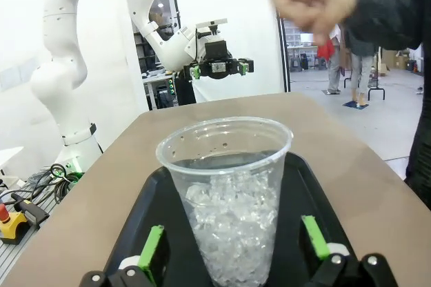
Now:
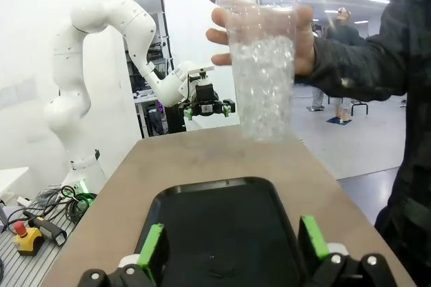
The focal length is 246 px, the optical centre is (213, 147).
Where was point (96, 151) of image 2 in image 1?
[92, 125]
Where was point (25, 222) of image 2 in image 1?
[11, 206]
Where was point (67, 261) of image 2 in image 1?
[35, 255]
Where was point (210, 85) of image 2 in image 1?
[223, 41]
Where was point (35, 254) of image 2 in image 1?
[18, 243]
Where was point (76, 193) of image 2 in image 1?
[68, 173]
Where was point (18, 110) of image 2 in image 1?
[21, 91]
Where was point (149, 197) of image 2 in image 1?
[145, 175]
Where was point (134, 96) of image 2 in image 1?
[144, 76]
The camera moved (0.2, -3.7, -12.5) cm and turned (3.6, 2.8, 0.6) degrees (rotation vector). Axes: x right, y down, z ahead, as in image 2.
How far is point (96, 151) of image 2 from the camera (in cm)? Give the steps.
In image 1: (92, 125)
Lens distortion: too large to triangulate
Estimated depth ≈ 84.2 cm
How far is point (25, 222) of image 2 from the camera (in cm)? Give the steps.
In image 1: (11, 206)
Lens distortion: too large to triangulate
Estimated depth ≈ 65.0 cm
